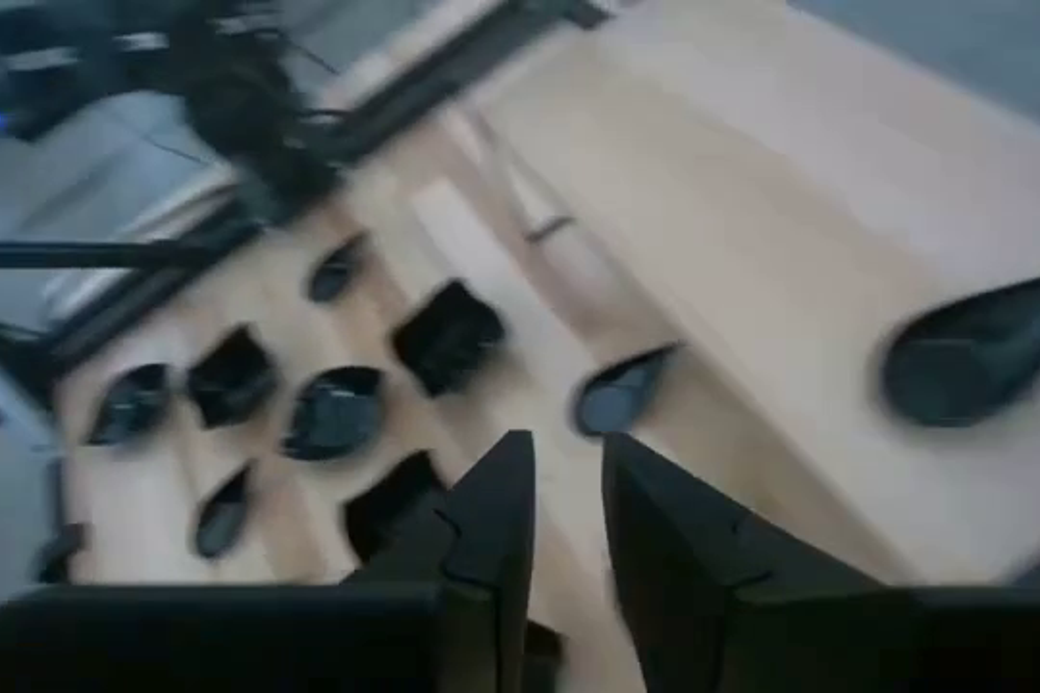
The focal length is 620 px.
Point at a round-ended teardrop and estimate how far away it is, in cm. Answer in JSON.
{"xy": [613, 397], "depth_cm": 46.4}
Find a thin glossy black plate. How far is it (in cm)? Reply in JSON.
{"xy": [224, 513], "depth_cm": 53.6}
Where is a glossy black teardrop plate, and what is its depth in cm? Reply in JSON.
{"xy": [973, 353], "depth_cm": 24.6}
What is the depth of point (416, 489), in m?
0.472
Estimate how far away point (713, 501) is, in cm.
7.7
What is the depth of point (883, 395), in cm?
26.4
